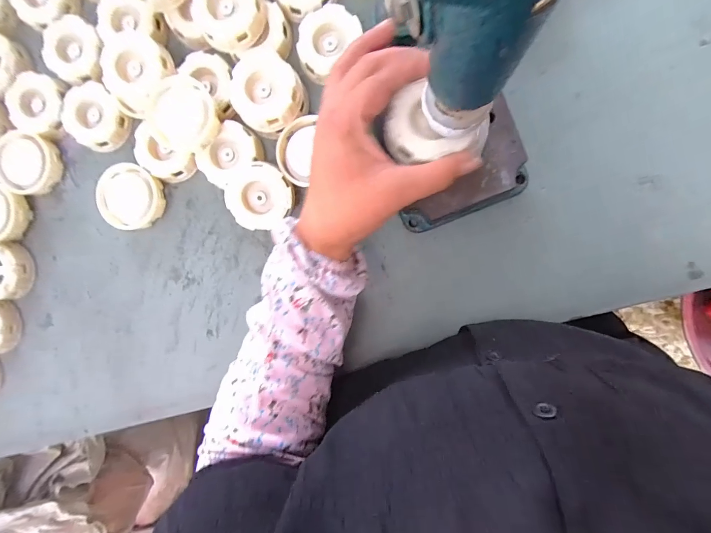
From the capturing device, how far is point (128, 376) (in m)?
0.372

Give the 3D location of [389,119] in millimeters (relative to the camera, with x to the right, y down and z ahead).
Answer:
(24, -104, 256)

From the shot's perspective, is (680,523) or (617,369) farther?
(617,369)

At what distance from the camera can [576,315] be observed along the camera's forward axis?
13.13 inches

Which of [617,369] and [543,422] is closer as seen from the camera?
[543,422]

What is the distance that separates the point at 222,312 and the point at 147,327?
8.4 cm

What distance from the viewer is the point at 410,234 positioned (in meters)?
0.346

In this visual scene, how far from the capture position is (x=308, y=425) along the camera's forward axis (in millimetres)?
288

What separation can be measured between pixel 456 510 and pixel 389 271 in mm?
214

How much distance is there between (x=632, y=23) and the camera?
326 mm

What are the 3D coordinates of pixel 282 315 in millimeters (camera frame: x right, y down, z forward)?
(-55, 37, 263)

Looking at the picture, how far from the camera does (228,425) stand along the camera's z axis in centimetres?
26.9

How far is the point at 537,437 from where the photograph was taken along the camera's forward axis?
0.186m

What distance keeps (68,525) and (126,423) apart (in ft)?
0.727

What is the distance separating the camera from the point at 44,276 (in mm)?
379

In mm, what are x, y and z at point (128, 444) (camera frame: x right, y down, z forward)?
(-384, 300, 579)

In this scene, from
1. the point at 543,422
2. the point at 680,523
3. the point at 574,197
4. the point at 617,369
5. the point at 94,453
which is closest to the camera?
the point at 680,523

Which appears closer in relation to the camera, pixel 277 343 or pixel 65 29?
pixel 277 343

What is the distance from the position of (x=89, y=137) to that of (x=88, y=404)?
0.279 metres

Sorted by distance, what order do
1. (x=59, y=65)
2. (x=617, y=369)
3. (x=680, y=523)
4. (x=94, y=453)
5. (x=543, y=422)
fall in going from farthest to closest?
1. (x=94, y=453)
2. (x=59, y=65)
3. (x=617, y=369)
4. (x=543, y=422)
5. (x=680, y=523)

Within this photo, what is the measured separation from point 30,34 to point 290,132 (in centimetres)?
31.7

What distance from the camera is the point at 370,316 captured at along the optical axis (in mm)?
344

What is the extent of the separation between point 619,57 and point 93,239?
1.761 ft
